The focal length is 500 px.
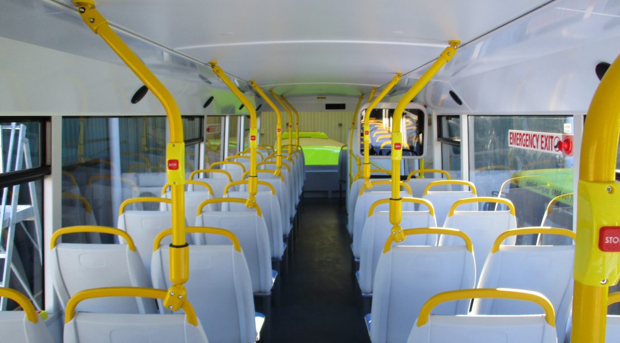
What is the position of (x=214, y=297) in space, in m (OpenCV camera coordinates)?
(-0.54, 0.71, 2.80)

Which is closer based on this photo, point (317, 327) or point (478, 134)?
point (317, 327)

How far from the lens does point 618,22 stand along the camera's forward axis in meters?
2.26

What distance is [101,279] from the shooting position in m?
2.93

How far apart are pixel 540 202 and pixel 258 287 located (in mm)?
2900

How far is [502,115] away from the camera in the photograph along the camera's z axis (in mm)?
5480

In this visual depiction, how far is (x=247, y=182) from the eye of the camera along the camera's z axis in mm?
5402

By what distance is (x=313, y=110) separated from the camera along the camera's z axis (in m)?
10.8

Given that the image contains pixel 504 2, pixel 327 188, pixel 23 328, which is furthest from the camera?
pixel 327 188

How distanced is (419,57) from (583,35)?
1.45 meters

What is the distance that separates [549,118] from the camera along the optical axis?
176 inches

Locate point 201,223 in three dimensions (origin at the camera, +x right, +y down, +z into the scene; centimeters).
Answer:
(-84, 41, 384)

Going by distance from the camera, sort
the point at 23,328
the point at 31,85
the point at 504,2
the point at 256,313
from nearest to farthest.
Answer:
1. the point at 23,328
2. the point at 504,2
3. the point at 31,85
4. the point at 256,313

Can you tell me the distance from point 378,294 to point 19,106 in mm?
2201

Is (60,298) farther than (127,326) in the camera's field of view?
Yes

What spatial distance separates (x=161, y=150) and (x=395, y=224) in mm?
4579

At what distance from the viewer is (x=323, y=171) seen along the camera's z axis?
37.3ft

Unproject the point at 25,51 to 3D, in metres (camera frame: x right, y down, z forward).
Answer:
(-1.52, -0.65, 2.66)

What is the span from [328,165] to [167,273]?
29.0ft

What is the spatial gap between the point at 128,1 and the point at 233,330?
1.84 m

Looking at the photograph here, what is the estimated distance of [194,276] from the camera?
110 inches

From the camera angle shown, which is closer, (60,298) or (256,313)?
(60,298)

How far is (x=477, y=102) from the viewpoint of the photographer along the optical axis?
5.22 m
